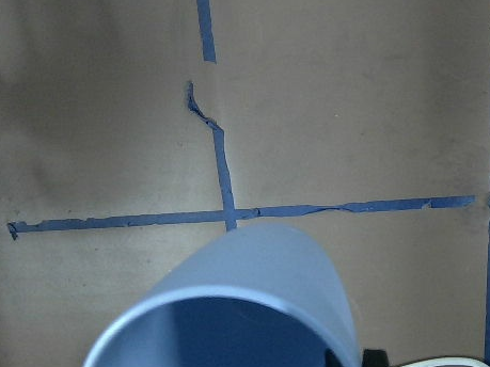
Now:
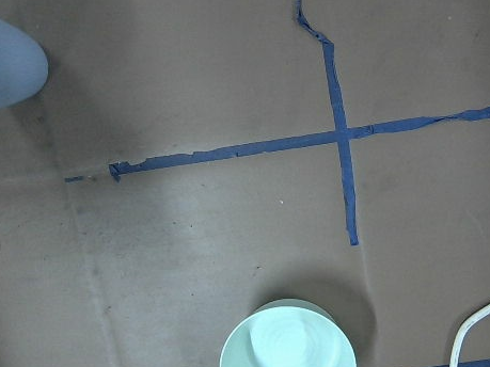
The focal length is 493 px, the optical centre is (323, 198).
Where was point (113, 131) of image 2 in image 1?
[11, 193]
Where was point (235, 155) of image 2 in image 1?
[127, 224]
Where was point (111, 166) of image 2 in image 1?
[9, 225]
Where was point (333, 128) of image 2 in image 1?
[221, 208]
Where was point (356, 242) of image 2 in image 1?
hidden
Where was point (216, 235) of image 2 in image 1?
[108, 295]
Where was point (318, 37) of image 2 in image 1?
[209, 124]
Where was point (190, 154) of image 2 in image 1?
[84, 220]
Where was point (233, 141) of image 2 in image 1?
[125, 212]
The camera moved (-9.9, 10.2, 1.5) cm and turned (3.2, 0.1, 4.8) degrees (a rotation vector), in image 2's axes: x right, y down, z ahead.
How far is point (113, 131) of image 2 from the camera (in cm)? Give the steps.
In image 1: (11, 193)
Lens distortion: small
Without the rotation = (11, 193) rotated by (-3.2, -0.1, -4.8) degrees = (11, 247)
Disparity in y = 247 - 131 = 116 px
Pixels from centre = 247 - 198 = 49 px
Depth = (focal length * move down - pixels from centre * move ahead) / disparity = (493 * 10.2 - 49 * 1.5) / 116 = (5028.6 - 73.5) / 116 = 4955.1 / 116 = 42.7 cm
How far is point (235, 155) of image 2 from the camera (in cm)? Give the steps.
In image 1: (127, 224)
Lens distortion: small
Without the rotation = (127, 224) rotated by (-3.2, -0.1, -4.8) degrees = (129, 268)
Disparity in y = 268 - 155 = 113 px
Pixels from centre = 268 - 198 = 70 px
Depth = (focal length * move down - pixels from centre * move ahead) / disparity = (493 * 10.2 - 70 * 1.5) / 113 = (5028.6 - 105) / 113 = 4923.6 / 113 = 43.6 cm
